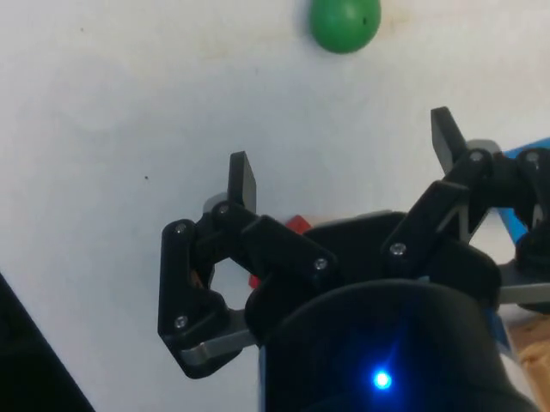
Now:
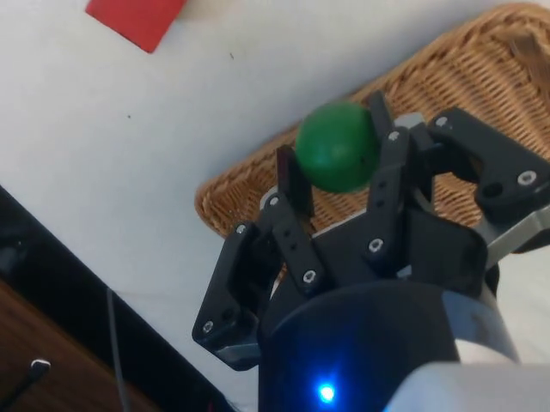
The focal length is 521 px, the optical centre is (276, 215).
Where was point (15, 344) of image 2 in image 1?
out of view
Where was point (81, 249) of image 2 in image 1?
out of view
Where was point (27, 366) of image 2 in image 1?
out of view
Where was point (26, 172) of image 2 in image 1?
[104, 369]
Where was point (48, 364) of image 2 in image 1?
out of view
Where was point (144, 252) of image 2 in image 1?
out of view
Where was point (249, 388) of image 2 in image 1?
out of view
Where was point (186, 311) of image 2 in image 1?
out of view
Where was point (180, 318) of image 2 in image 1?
out of view
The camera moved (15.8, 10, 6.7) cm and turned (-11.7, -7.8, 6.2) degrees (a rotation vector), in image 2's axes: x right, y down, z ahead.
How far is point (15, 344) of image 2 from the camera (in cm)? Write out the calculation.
Match in image 1: out of view, so can't triangulate
Depth: about 83.9 cm
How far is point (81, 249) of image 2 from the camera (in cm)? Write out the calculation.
Match in image 1: out of view, so can't triangulate
Depth: about 59.9 cm
